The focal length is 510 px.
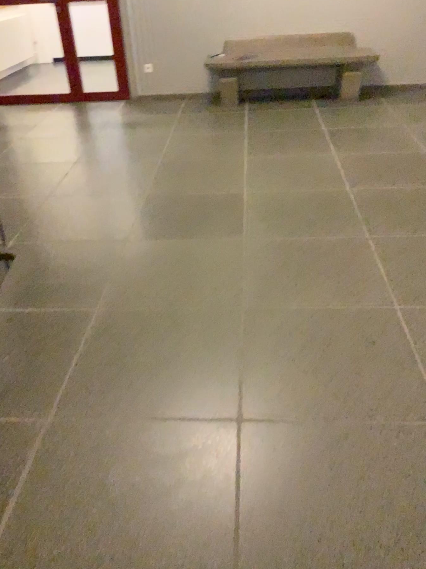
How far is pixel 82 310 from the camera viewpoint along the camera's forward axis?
7.85 ft

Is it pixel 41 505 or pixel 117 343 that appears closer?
pixel 41 505

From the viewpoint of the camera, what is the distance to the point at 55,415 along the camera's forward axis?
184 centimetres

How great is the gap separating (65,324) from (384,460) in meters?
1.45

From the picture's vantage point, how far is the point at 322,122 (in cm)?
471

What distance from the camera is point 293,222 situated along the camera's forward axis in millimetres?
3060

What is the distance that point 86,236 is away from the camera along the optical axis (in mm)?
3035

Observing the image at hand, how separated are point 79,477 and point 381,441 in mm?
986

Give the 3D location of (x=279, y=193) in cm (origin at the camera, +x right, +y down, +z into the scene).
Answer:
(45, -61, 343)

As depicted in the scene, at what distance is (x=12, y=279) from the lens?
8.82ft

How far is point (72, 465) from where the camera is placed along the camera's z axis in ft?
5.43

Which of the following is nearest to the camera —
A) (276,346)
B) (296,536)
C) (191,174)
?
(296,536)

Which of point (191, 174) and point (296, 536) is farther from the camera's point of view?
point (191, 174)

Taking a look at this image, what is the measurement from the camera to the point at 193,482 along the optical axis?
1577 mm

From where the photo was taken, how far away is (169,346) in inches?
84.4

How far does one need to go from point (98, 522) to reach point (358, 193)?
2.62 m

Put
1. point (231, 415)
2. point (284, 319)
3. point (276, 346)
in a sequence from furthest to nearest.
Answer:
point (284, 319), point (276, 346), point (231, 415)

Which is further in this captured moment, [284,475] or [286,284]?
[286,284]

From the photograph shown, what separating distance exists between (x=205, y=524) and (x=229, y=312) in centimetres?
104

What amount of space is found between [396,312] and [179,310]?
97 cm

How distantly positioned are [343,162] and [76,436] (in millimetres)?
2936

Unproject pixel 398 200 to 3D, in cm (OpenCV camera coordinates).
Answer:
(117, -53, 320)

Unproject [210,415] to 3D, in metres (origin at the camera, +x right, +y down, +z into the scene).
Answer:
(-0.01, 0.46, 1.81)
